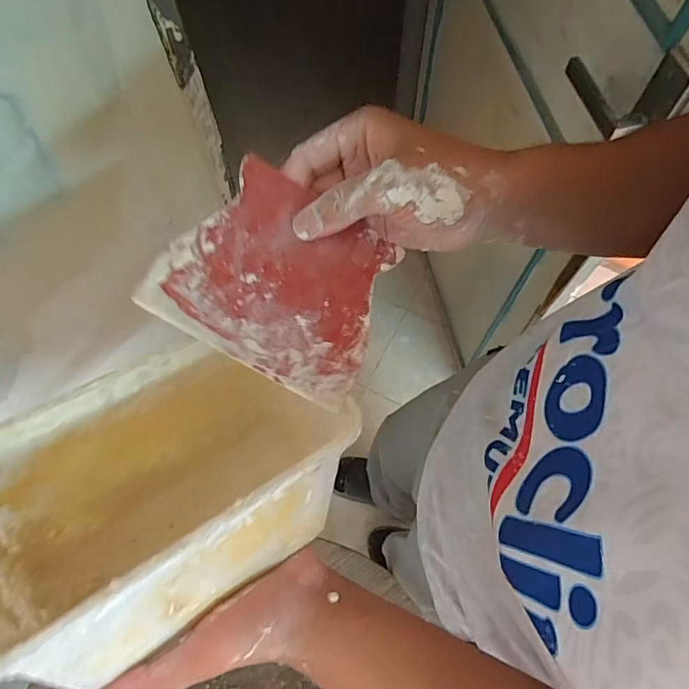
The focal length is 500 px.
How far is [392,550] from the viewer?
2.242 ft

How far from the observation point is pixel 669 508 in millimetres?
196

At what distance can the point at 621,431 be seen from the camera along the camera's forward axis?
24.4 centimetres

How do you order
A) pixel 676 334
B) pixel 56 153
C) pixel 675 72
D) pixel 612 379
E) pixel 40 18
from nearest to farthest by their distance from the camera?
1. pixel 676 334
2. pixel 612 379
3. pixel 40 18
4. pixel 56 153
5. pixel 675 72

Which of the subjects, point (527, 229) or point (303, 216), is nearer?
point (303, 216)

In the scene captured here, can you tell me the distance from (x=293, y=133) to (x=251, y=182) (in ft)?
4.37

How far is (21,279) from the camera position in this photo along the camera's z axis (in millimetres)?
464

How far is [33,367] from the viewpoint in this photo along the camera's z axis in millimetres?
524

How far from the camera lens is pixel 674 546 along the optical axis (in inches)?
7.28

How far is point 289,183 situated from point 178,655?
28.2 centimetres

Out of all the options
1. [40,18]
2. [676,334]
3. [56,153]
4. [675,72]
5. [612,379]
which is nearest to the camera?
[676,334]

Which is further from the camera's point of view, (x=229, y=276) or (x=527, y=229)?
(x=527, y=229)

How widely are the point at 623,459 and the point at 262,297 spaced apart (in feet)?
0.66

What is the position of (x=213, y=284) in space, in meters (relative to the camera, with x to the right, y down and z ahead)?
(-0.073, -0.034, 0.275)

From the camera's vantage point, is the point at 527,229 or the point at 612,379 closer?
the point at 612,379

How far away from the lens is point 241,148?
1.57m

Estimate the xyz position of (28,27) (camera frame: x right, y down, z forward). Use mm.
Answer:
(-237, -238, 372)

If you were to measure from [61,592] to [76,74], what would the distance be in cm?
40.5

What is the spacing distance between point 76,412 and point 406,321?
1375 mm

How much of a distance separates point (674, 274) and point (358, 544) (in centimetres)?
126.3

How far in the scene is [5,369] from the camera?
1.617 feet

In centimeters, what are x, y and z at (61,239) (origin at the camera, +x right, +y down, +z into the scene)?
(-27.4, -10.2, 48.0)

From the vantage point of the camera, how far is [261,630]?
29.4 centimetres
